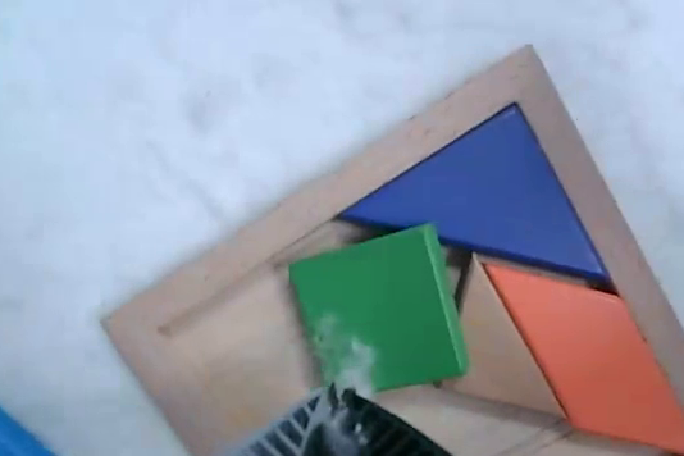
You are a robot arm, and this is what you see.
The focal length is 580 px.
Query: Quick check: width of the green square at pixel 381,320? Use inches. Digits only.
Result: 1.4
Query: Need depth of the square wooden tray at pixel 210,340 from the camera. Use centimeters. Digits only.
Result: 15.0
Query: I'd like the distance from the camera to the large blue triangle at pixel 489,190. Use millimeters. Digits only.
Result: 138
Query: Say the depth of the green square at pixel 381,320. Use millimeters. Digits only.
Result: 139
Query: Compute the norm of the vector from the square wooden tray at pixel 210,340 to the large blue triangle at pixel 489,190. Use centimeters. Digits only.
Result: 8.0
